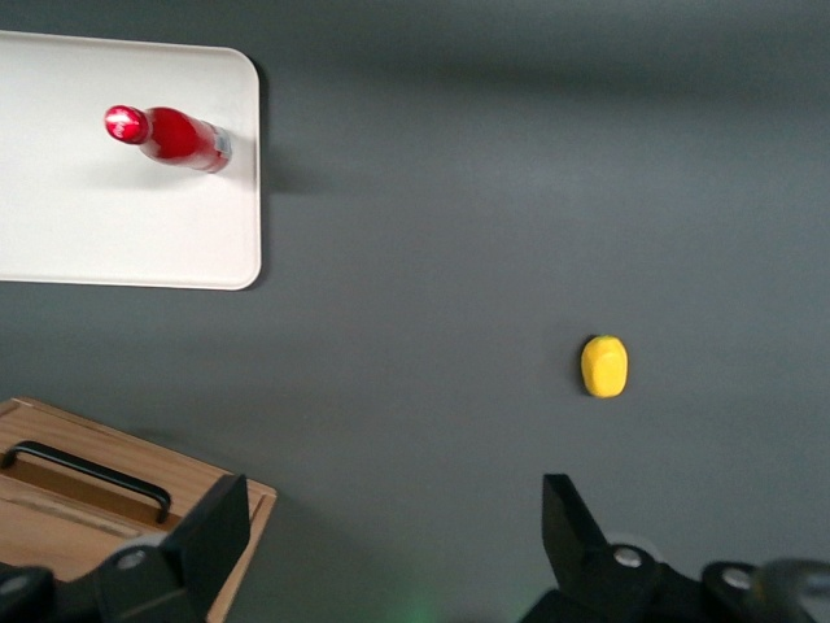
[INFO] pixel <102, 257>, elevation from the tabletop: 0.0 cm.
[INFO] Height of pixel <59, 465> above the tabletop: 11.5 cm.
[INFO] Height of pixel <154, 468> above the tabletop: 5.2 cm.
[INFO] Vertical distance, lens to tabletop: 60.3 cm.
